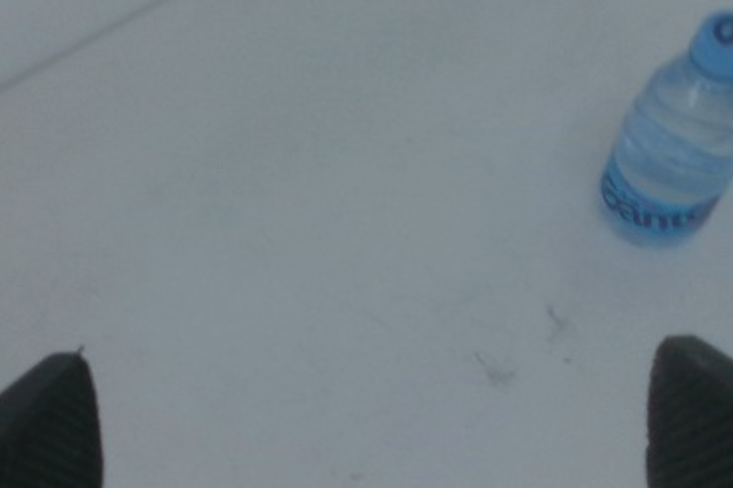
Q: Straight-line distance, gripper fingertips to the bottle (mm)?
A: 377 millimetres
